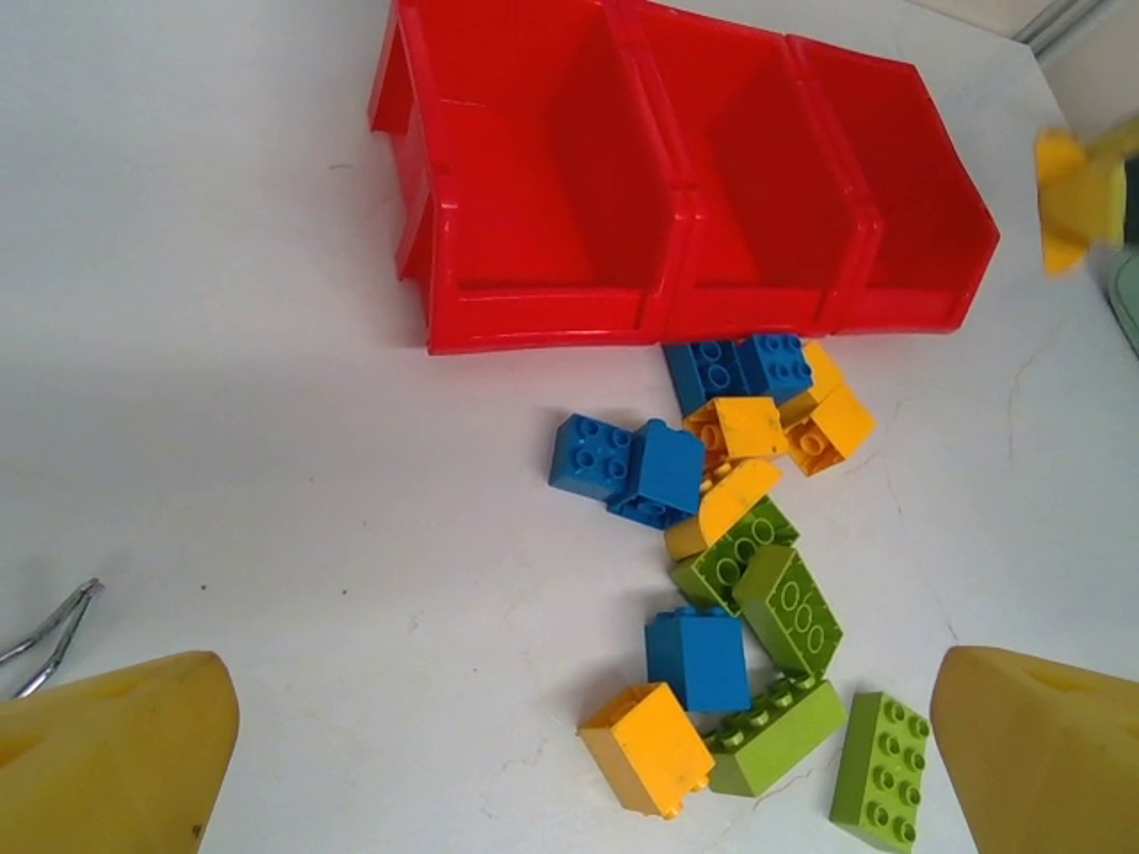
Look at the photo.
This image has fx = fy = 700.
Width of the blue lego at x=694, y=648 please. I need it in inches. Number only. 1.6
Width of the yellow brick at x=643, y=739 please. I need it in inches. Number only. 1.7
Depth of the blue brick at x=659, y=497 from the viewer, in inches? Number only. 12.4
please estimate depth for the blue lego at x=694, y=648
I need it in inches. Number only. 11.6
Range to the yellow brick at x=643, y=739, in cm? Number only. 27.1
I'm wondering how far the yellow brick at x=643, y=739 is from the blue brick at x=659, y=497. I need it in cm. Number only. 10.1
